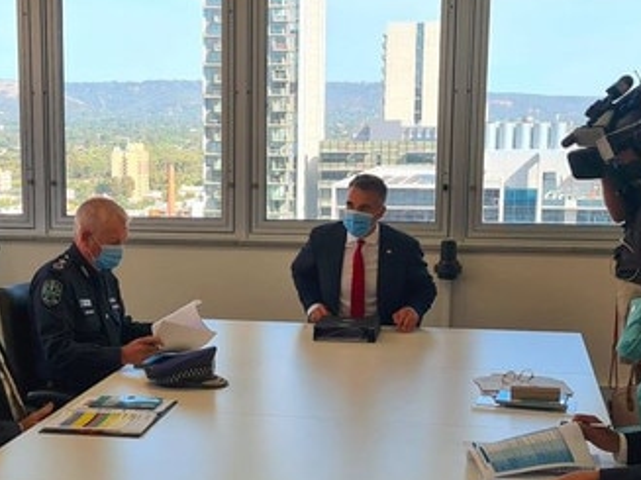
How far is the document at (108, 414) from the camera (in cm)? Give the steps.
Edge pixels: (40, 431), (176, 402)
Physical span ≈ 36.6 cm
Span in the image = √((176 - 40)² + (431 - 402)²) = 139 px
Focal length ≈ 1070 px
Depth = focal length · physical span / span in the image = 1070 · 36.6 / 139 = 281.7 cm
